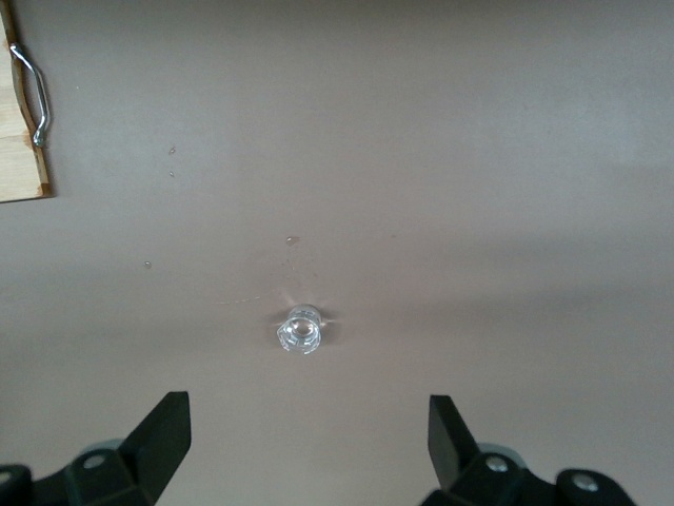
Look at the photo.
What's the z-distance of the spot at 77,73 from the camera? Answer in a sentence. It's 19.2 inches away.
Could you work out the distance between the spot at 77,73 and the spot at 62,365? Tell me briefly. Best guess: 15.1 inches.
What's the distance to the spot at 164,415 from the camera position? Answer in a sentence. It's 5.1 inches away.
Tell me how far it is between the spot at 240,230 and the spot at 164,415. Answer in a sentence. My estimate is 16.0 inches.
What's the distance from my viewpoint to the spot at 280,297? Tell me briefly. About 21.1 inches.
